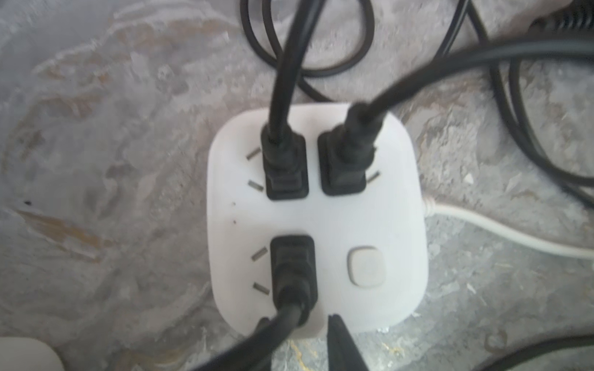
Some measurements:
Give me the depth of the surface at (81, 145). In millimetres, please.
136 millimetres
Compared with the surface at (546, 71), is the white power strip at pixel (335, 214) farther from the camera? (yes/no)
no
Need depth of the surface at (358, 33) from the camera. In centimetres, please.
15.0 centimetres
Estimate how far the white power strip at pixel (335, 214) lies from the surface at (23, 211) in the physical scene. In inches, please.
6.4 inches
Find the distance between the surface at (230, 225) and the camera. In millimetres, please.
106 millimetres
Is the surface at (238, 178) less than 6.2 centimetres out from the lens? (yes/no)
no
